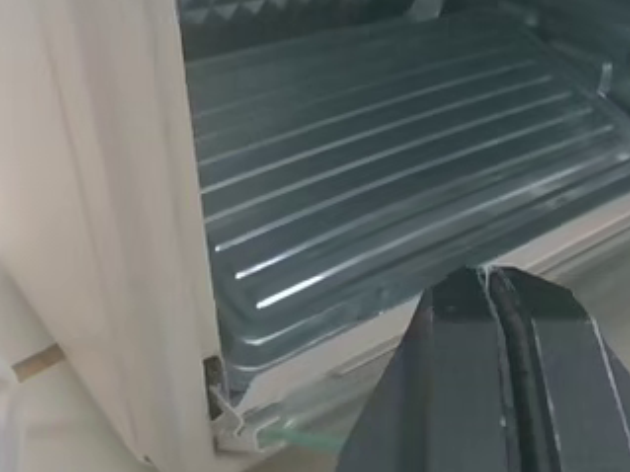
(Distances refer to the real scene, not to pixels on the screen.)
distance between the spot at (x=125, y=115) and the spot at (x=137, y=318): 5.3 cm.
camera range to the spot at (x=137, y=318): 19.3 cm.
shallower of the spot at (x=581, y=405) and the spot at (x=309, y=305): The spot at (x=581, y=405).
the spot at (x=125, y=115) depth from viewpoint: 16.5 cm.
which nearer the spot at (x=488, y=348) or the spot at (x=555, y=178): The spot at (x=488, y=348).
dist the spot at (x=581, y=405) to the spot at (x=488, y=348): 1.1 cm.
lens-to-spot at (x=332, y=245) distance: 27.5 cm.
